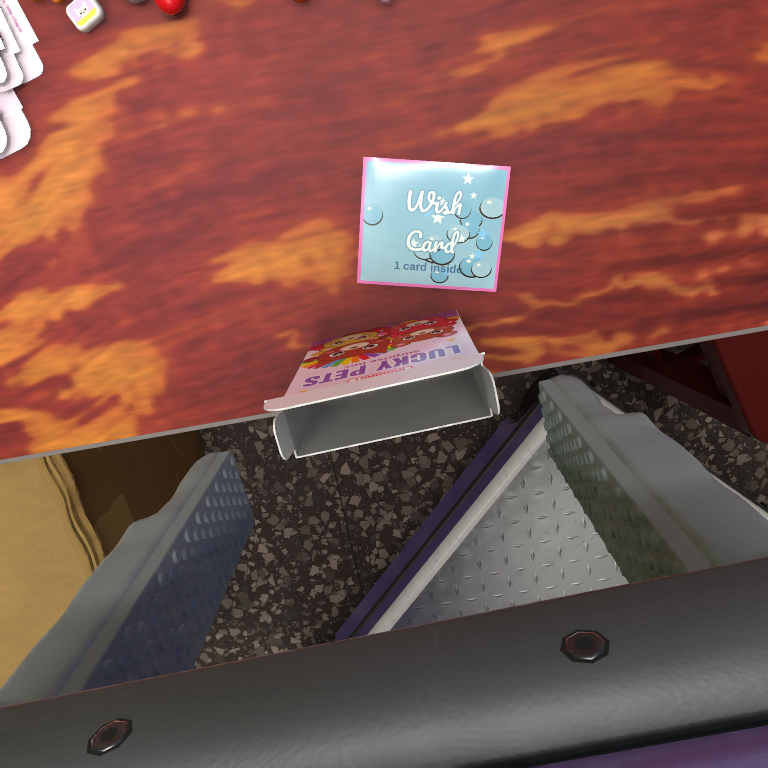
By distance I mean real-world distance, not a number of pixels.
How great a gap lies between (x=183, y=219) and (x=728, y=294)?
0.24m

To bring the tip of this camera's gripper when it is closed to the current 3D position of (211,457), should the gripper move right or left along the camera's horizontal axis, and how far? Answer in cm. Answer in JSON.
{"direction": "left", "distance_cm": 5.1}

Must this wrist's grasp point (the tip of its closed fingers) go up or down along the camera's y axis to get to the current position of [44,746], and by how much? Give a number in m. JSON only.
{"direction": "down", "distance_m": 0.019}

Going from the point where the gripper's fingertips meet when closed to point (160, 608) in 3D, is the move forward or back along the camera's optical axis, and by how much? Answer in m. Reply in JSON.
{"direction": "back", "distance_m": 0.062}

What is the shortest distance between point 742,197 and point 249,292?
0.21 meters

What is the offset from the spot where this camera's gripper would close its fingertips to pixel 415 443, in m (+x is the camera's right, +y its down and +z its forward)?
(0.052, 0.082, 0.910)

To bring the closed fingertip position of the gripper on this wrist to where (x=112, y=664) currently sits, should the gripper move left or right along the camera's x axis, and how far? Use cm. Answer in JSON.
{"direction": "left", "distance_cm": 4.6}

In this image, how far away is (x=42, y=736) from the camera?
70mm

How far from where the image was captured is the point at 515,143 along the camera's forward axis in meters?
0.26

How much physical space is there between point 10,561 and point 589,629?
0.82 m

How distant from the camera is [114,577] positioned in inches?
4.88

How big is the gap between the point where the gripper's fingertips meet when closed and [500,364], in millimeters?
120

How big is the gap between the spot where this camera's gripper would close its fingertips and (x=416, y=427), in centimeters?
2.7

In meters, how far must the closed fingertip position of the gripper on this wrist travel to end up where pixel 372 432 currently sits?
0.03

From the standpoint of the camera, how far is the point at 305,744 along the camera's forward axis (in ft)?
0.20

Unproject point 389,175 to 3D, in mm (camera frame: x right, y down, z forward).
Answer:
(2, -87, 265)

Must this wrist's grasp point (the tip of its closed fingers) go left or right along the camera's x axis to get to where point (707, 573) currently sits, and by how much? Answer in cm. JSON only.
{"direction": "right", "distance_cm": 3.3}

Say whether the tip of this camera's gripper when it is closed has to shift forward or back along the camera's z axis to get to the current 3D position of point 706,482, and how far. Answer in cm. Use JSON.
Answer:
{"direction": "back", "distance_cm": 7.7}

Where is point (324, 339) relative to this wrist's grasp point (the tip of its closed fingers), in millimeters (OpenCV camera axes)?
(-29, -40, 102)

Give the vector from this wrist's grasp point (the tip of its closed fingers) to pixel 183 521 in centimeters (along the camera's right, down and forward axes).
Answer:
(-4.7, 1.1, -4.1)
